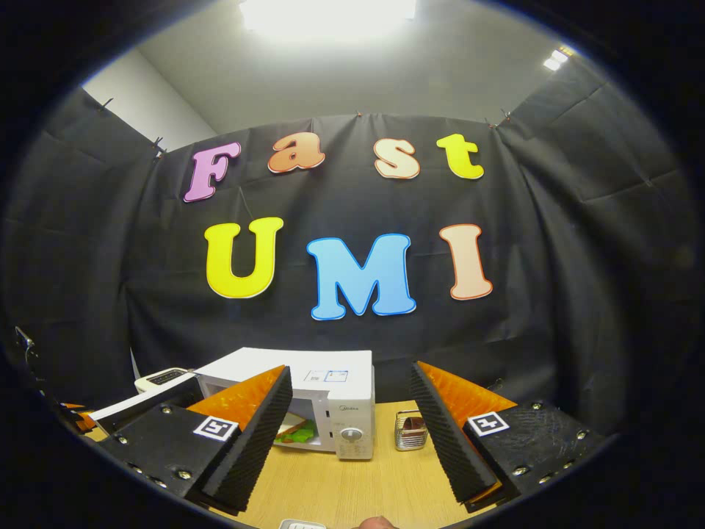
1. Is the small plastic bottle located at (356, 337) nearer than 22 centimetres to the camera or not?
Small plastic bottle not visible.
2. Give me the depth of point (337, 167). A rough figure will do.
83 centimetres.
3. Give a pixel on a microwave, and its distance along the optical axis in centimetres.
(324, 382), 42 centimetres
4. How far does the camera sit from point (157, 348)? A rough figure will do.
69 centimetres.
